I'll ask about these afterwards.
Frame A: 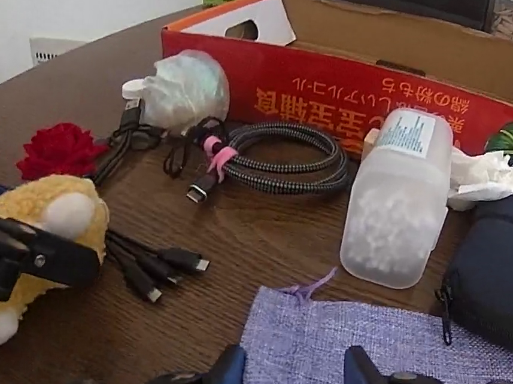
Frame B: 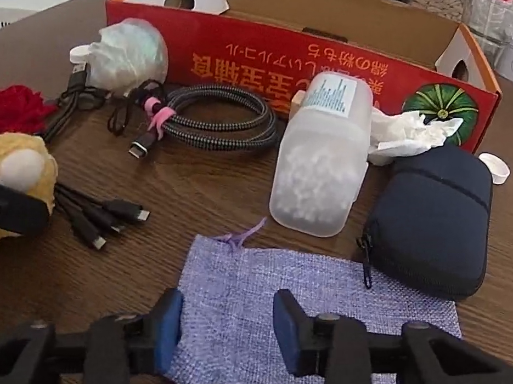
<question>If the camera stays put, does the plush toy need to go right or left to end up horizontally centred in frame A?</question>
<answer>right</answer>
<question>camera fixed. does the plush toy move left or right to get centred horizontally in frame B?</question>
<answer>right</answer>
